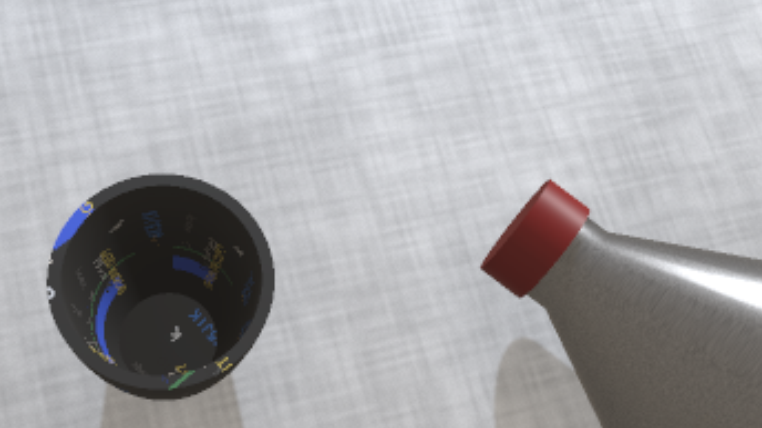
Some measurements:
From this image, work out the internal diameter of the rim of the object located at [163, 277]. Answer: 4.1 cm
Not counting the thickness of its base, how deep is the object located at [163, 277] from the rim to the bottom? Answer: 6.2 cm
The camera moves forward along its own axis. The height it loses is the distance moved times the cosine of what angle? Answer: 23°
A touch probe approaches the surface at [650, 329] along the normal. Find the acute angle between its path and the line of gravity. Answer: 39°
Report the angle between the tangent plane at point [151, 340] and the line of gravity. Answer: 90°
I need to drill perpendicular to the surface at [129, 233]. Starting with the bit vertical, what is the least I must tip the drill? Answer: 84°
